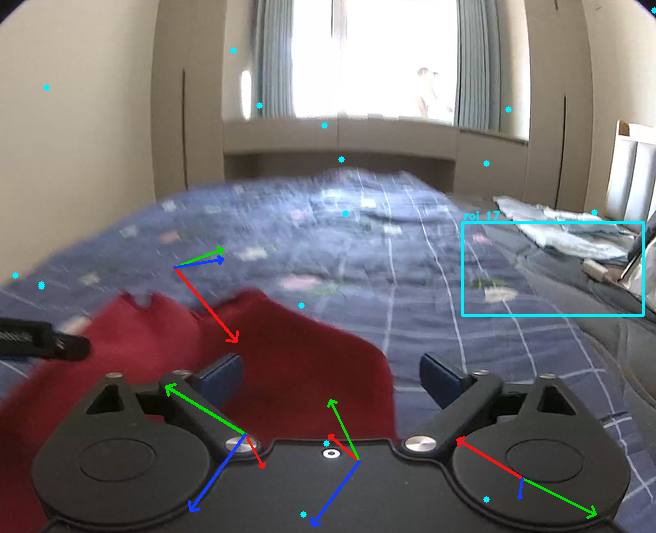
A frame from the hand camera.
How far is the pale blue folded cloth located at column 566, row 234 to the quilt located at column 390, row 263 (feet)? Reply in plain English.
Roughly 2.2 feet.
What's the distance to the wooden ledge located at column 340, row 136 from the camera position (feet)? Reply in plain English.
Looks like 5.2 feet.
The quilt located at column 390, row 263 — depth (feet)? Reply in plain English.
Somewhere near 1.4 feet.
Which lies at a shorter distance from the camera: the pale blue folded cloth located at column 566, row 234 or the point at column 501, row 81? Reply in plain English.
Pretty sure it's the pale blue folded cloth located at column 566, row 234.
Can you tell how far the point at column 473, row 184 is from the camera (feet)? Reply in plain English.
Looks like 5.2 feet.
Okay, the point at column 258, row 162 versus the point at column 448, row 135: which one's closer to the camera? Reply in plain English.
The nearer one is the point at column 448, row 135.
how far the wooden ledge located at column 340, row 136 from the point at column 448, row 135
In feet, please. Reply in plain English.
I'd say 2.0 feet.
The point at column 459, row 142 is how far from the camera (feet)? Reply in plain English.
4.9 feet from the camera.
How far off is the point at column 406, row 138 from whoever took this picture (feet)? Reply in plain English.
5.1 feet or so.
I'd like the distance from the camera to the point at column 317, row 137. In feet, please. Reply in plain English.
The point at column 317, row 137 sits about 5.2 feet away.
